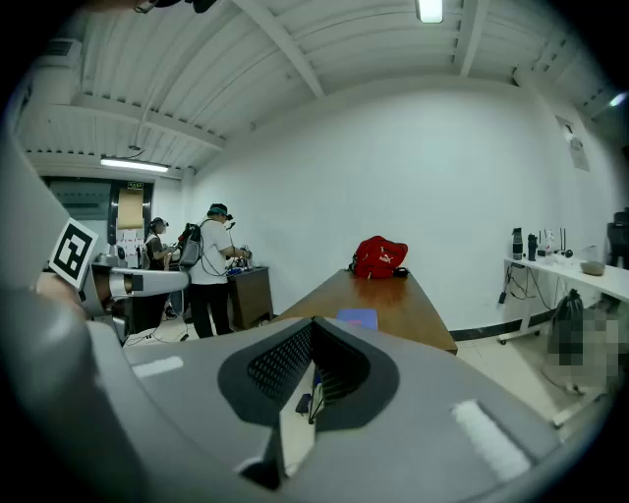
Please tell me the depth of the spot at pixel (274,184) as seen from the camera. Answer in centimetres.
Maybe 158.9 centimetres.
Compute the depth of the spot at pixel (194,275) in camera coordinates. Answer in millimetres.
The depth is 1150 millimetres.
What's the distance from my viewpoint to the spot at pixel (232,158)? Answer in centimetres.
It's roughly 190.9 centimetres from the lens.
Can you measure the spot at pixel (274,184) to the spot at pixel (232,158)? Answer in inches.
It comes to 42.5 inches.
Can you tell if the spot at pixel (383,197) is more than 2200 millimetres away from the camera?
no
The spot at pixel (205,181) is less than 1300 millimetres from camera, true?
no
